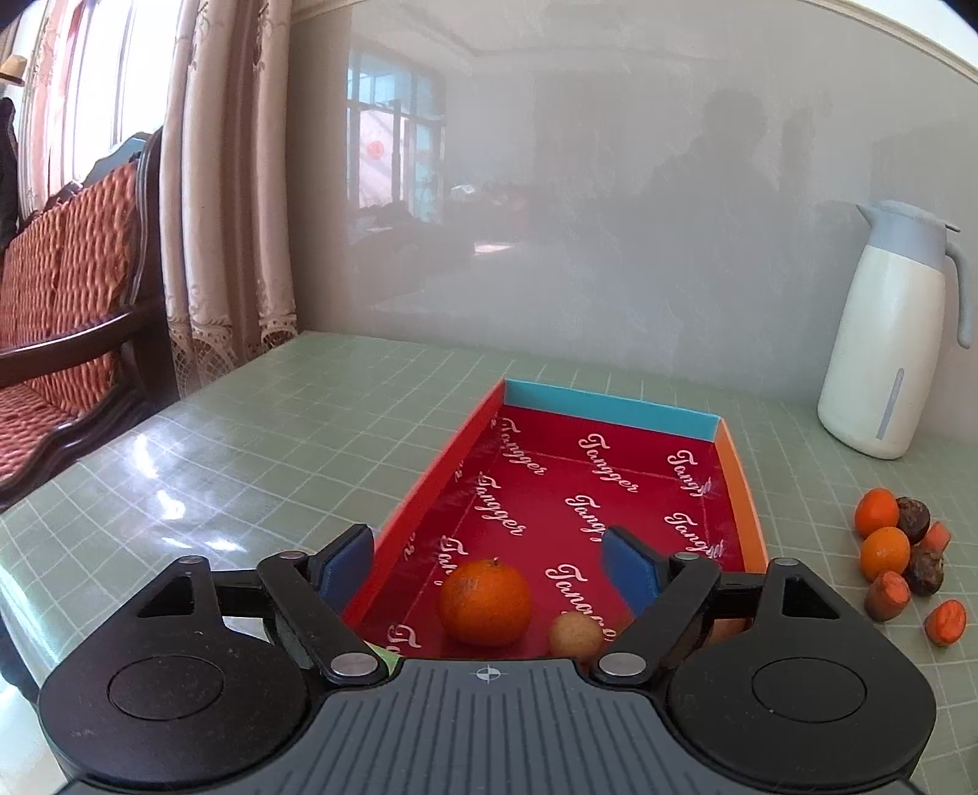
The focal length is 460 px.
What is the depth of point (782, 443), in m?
0.383
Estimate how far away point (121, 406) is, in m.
0.593
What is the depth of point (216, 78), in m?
0.410
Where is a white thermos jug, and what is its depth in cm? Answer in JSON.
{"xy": [881, 412], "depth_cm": 33.3}
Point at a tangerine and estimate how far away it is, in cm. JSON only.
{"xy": [483, 600], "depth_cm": 17.9}
